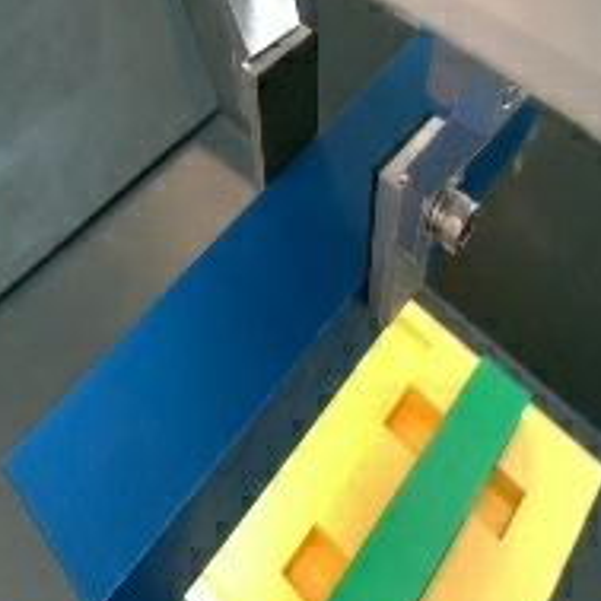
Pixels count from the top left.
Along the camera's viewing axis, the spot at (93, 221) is 19.9 inches out.
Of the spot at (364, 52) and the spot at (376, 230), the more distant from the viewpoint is the spot at (364, 52).
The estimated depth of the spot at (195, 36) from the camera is 21.9 inches.
